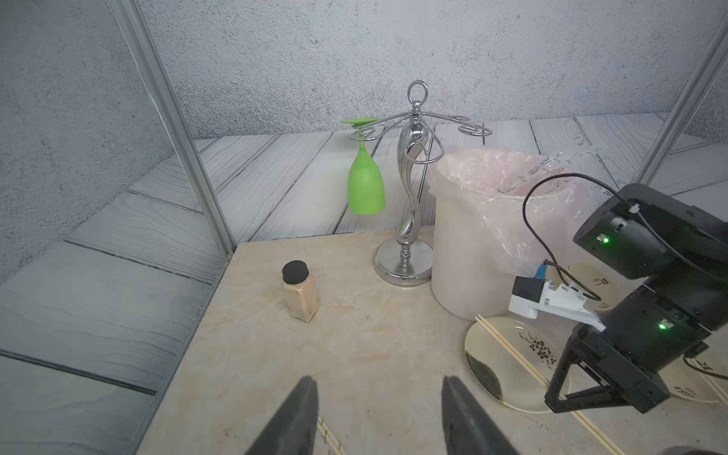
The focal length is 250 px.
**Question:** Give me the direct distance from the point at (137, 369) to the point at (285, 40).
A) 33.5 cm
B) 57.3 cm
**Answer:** B) 57.3 cm

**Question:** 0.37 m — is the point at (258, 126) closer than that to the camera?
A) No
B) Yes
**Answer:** A) No

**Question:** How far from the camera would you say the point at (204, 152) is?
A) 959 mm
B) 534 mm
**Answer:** B) 534 mm

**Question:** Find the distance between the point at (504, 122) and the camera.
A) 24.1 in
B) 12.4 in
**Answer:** A) 24.1 in

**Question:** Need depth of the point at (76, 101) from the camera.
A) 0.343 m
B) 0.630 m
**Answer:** A) 0.343 m

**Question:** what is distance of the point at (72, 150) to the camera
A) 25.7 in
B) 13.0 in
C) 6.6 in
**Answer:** B) 13.0 in

